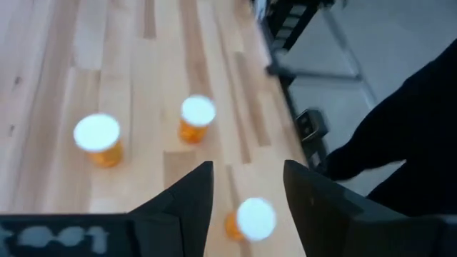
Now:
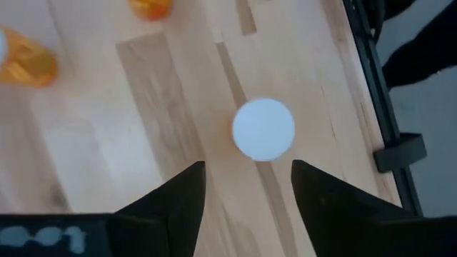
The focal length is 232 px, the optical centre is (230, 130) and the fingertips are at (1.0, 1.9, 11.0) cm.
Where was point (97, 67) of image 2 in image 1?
[146, 163]
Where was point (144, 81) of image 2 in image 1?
[175, 178]
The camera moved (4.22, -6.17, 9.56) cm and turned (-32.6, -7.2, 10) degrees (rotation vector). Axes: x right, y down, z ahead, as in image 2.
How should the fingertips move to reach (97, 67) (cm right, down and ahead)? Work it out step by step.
Same point in image 1: (146, 163)
Lens distortion: small
Without the rotation = (146, 163) rotated by (32.6, 7.2, -10) degrees = (169, 39)
Disparity in x = 169 - 97 = 72 px
Pixels from centre = 169 - 230 = -61 px
Depth = (focal length * move right - pixels from centre * move ahead) / disparity = (232 * 4.22 - (-61) * 9.56) / 72 = (979.04 - (-583.16)) / 72 = 1562.2 / 72 = 21.7 cm
Right of the camera = (x - centre x) * depth / focal length = (97 - 230) * 21.7 / 232 = -12.4 cm
Down from the camera = (y - centre y) * depth / focal length = (67 - 130) * 21.7 / 232 = -5.9 cm
From the fingertips = (right, down, depth) - fingertips = (-12.4, -5.9, 21.7) - (1.0, 1.9, 11.0) = (-13.4, -7.8, 10.7) cm
Between the fingers? no
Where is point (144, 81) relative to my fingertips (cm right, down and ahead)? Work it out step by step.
Same point in image 1: (175, 178)
Lens distortion: small
Without the rotation = (175, 178) rotated by (32.6, 7.2, -10) degrees = (202, 49)
Disparity in x = 202 - 144 = 58 px
Pixels from centre = 202 - 230 = -28 px
Depth = (focal length * move right - pixels from centre * move ahead) / disparity = (232 * 4.22 - (-28) * 9.56) / 58 = (979.04 - (-267.68)) / 58 = 1246.72 / 58 = 21.5 cm
Right of the camera = (x - centre x) * depth / focal length = (144 - 230) * 21.5 / 232 = -8.0 cm
Down from the camera = (y - centre y) * depth / focal length = (81 - 130) * 21.5 / 232 = -4.5 cm
From the fingertips = (right, down, depth) - fingertips = (-8.0, -4.5, 21.5) - (1.0, 1.9, 11.0) = (-9.0, -6.4, 10.5) cm
Between the fingers? no
